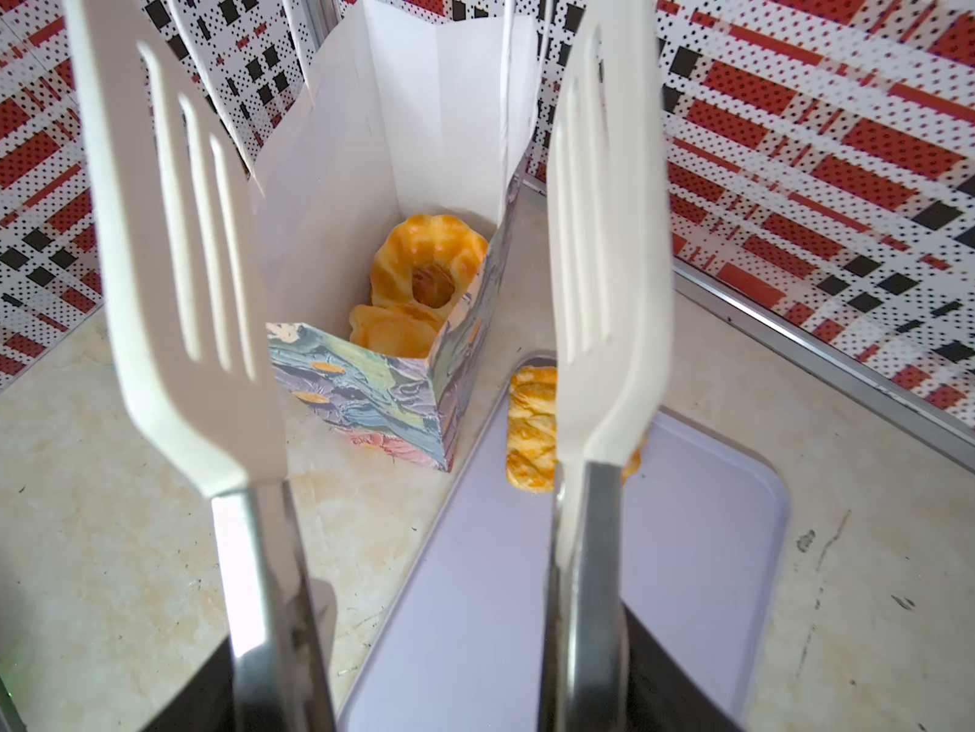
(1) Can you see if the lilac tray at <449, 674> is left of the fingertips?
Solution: no
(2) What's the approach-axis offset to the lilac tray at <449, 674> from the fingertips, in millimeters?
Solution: 132 mm
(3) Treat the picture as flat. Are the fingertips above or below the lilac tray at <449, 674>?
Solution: above
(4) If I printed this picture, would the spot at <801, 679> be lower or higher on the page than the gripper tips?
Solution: lower
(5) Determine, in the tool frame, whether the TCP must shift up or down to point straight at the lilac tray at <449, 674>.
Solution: down
